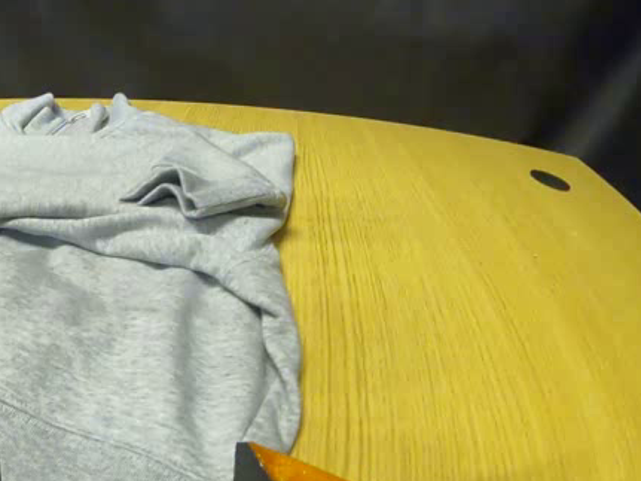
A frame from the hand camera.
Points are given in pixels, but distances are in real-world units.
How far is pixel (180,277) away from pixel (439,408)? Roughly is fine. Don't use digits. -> sixteen centimetres
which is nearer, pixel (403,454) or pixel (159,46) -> pixel (403,454)
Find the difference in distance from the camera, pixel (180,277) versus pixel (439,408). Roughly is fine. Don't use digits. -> four centimetres
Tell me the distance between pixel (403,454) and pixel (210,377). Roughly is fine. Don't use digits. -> ten centimetres
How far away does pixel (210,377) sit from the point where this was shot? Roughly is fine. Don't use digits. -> twenty centimetres
